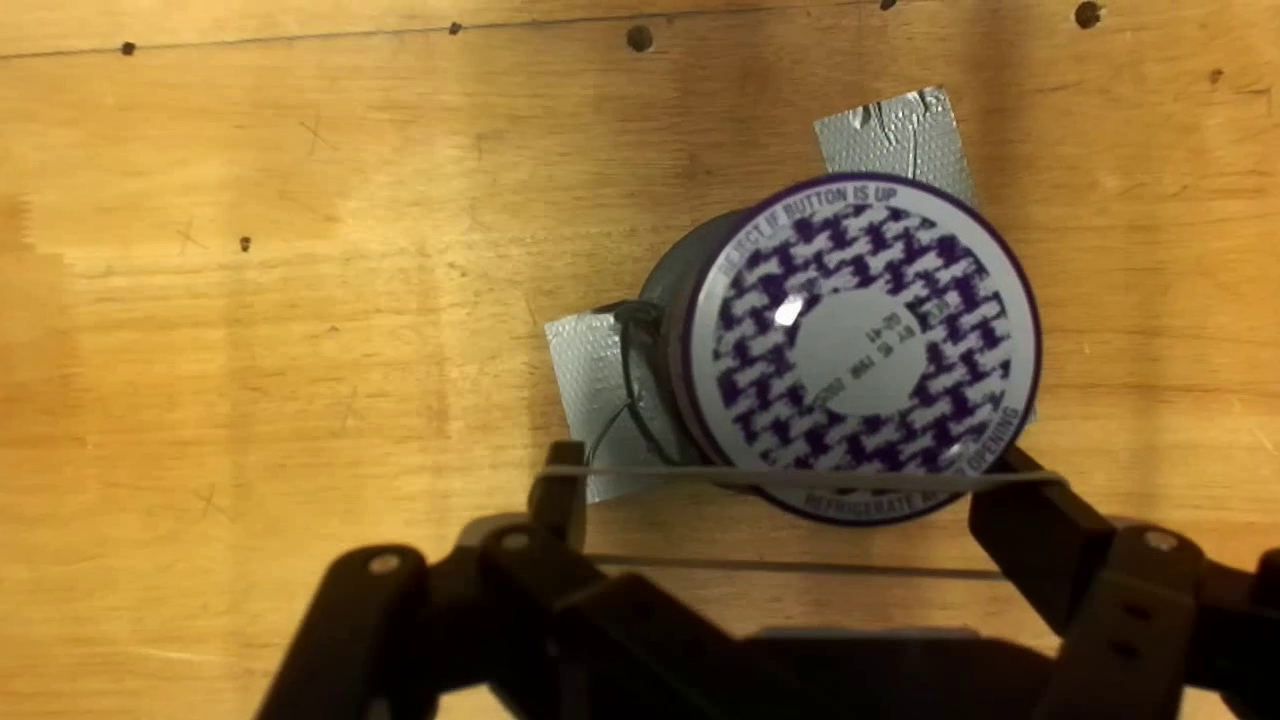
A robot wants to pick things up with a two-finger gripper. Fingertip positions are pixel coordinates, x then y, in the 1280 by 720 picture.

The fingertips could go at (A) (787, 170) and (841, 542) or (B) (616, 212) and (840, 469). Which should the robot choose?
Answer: A

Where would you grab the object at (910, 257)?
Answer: [[833, 160], [835, 546]]

